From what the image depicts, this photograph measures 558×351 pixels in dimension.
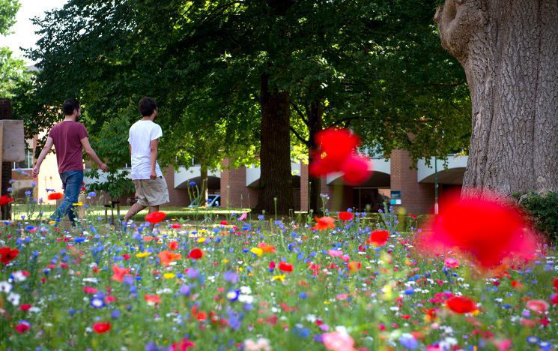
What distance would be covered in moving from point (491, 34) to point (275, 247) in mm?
4671

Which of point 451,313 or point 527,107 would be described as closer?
point 451,313

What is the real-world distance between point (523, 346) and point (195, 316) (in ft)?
4.77

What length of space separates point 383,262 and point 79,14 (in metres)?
16.5

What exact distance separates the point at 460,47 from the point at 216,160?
23530 millimetres

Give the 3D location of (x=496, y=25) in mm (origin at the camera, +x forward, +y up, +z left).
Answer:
(8547, 1979, -2872)

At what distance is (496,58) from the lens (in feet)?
27.8

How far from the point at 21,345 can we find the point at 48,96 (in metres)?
16.1

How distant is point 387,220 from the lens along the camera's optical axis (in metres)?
7.99

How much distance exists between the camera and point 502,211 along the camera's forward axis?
307 inches

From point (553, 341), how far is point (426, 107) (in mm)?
16540

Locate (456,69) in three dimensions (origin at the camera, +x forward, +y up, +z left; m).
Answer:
(15.92, 2.60, -4.36)

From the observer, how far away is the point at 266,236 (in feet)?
21.0

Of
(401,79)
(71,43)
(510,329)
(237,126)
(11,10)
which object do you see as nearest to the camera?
(510,329)

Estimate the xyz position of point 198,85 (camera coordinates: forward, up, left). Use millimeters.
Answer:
(16859, 2346, 2083)

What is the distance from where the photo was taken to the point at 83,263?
4.05 meters

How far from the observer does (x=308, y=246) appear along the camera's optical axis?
624 centimetres

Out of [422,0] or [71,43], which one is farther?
[71,43]

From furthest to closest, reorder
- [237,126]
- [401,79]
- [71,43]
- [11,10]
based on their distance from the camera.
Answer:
1. [11,10]
2. [237,126]
3. [71,43]
4. [401,79]

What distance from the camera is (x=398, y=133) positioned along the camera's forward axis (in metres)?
22.8

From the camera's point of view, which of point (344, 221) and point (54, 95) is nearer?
point (344, 221)

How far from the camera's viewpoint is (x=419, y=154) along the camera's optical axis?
75.4 ft

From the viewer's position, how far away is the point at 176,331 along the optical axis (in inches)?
125
